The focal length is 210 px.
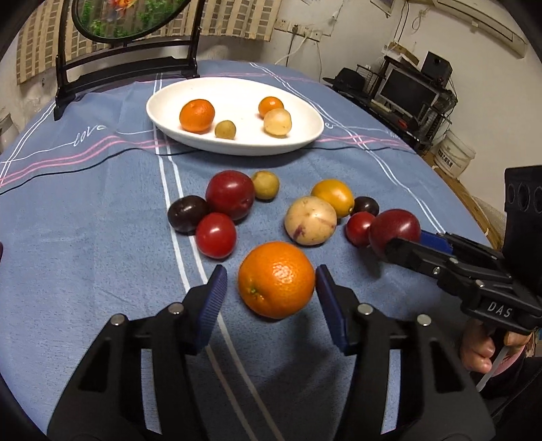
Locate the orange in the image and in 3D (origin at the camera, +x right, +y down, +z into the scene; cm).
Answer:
[276,279], at (0.3, 3.2, 10.1)

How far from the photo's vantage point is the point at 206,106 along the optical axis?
0.702ft

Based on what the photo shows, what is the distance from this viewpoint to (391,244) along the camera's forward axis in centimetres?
12.0

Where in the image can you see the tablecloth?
(84,237)

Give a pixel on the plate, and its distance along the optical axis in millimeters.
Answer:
(304, 142), 220 millimeters

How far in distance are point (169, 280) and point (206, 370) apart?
62 millimetres

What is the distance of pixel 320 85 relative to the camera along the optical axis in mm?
542

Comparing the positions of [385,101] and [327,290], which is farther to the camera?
[385,101]

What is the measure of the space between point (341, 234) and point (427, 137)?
137.6cm

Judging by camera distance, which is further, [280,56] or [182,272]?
[280,56]

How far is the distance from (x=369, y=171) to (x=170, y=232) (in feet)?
0.871

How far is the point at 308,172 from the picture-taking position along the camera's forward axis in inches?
9.17

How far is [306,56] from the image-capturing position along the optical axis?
104.8 centimetres

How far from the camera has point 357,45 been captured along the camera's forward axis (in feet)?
3.418

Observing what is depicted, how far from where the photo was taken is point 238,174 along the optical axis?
155 mm

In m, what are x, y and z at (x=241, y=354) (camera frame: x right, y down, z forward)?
(-0.018, 0.082, 0.103)

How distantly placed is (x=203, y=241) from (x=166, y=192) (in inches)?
2.83

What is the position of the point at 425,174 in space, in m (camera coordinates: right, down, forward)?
(0.324, -0.086, 0.343)

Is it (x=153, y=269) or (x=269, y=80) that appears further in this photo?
(x=269, y=80)

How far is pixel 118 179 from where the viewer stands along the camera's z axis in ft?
0.530
